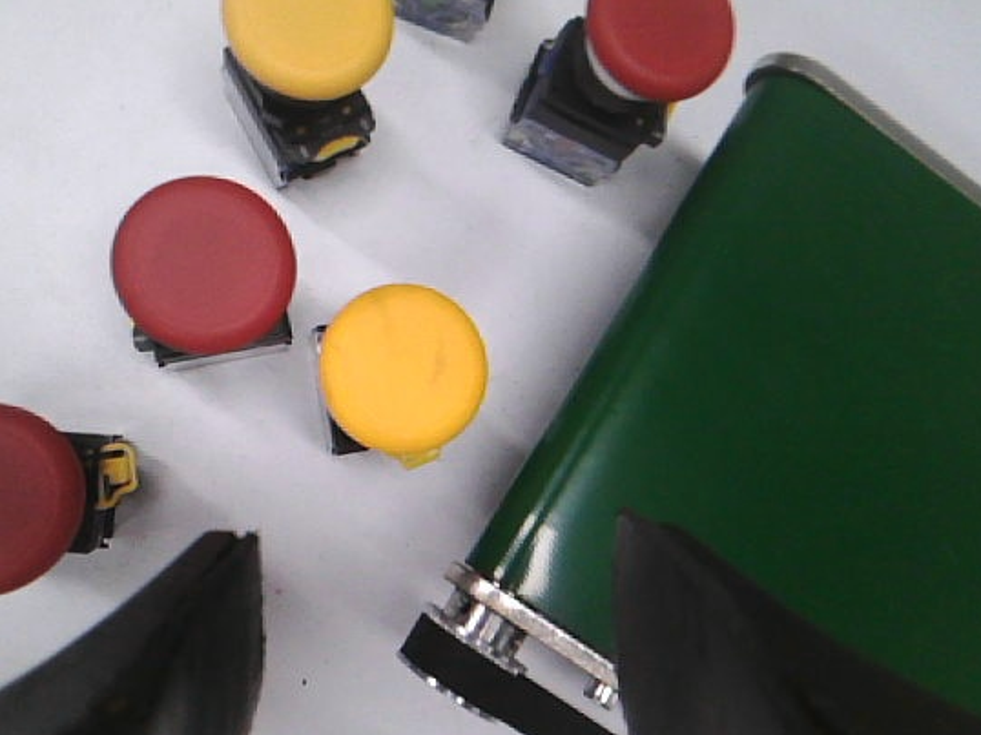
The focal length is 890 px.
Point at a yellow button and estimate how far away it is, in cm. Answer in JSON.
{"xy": [312, 41], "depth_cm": 19.9}
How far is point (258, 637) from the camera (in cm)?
11.6
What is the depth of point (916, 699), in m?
0.076
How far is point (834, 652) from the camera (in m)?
0.086
